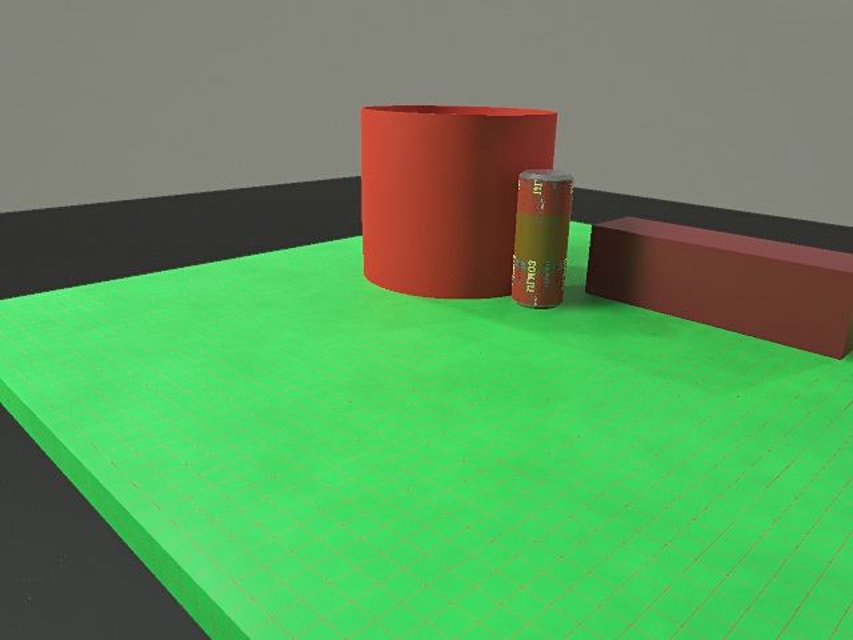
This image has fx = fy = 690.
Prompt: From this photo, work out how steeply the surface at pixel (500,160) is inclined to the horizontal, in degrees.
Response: 90

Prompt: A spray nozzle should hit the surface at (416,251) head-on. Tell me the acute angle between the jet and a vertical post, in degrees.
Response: 89

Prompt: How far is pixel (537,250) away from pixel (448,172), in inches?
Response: 4.6

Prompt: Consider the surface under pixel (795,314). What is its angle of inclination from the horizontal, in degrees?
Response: 90

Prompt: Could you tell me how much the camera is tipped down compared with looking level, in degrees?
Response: 19

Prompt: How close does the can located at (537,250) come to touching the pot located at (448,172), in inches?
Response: 0.2

